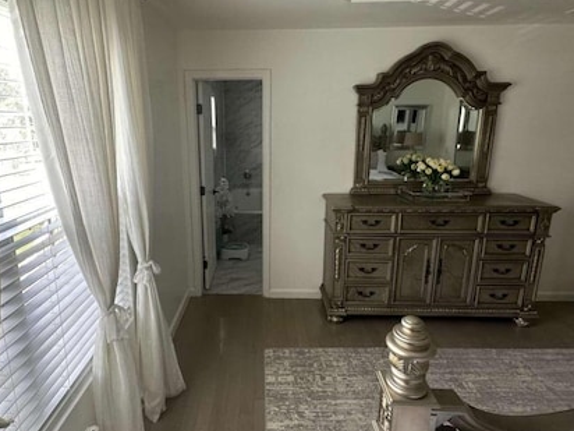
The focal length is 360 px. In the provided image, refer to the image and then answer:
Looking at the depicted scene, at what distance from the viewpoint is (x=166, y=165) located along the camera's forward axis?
270cm

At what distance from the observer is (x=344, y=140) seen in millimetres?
3318

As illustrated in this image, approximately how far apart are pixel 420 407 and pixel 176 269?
7.58 ft

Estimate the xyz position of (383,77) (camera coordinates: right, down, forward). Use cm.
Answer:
(80, -118, 315)

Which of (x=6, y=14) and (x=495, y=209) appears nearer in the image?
(x=6, y=14)

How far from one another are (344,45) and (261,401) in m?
2.81

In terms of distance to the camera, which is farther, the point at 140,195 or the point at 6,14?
the point at 140,195

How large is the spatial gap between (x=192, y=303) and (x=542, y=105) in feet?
11.7

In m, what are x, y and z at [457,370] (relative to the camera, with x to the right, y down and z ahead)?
(1.15, 1.06, 2.65)

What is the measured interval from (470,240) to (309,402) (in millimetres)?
1807

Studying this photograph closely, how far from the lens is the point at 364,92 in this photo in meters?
3.17

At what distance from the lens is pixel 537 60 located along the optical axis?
326 centimetres

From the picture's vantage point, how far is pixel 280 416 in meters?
2.14

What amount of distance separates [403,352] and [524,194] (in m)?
3.07

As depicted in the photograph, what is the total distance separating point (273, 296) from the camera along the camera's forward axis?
3.61 m

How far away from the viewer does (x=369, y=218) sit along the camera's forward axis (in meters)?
2.97

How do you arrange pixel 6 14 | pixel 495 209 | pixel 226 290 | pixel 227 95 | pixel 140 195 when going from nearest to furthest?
pixel 6 14 → pixel 140 195 → pixel 495 209 → pixel 226 290 → pixel 227 95

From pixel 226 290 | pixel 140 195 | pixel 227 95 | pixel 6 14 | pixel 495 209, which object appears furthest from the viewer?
pixel 227 95

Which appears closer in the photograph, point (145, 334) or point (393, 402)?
point (393, 402)

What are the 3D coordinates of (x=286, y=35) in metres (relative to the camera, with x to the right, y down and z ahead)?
(-0.02, -1.55, 3.08)

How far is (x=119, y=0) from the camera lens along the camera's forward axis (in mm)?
1563

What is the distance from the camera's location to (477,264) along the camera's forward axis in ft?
10.2

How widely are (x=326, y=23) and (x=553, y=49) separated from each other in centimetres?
194
